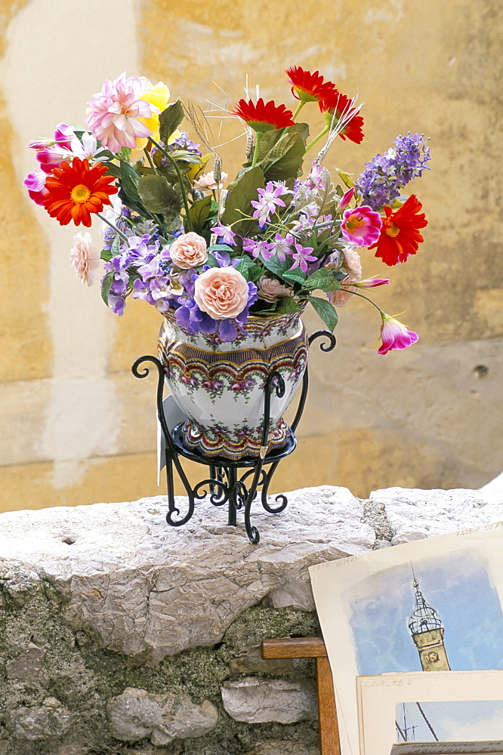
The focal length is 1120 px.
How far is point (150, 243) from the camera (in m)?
1.56
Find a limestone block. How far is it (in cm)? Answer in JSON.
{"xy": [158, 716], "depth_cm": 168.4}
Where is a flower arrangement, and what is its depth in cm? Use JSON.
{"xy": [236, 220], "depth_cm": 155.4}
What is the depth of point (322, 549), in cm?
171.6
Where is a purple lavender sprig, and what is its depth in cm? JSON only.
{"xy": [393, 171], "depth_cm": 156.7}
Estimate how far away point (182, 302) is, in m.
1.52
